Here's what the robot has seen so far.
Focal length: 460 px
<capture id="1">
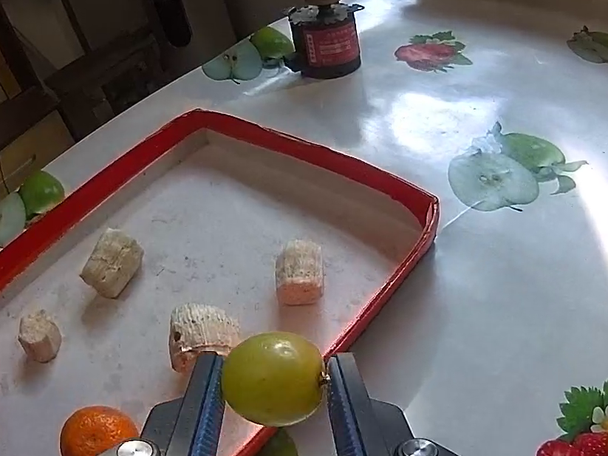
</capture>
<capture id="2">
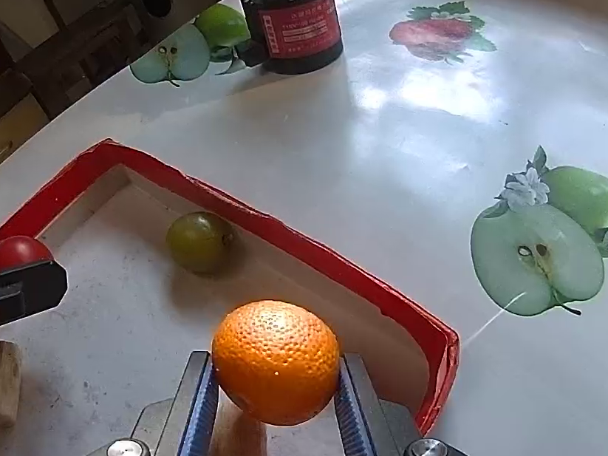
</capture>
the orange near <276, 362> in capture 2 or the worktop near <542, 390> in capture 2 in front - The orange.
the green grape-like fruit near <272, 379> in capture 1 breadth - 2.6 cm.
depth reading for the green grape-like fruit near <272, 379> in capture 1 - 10.9 cm.
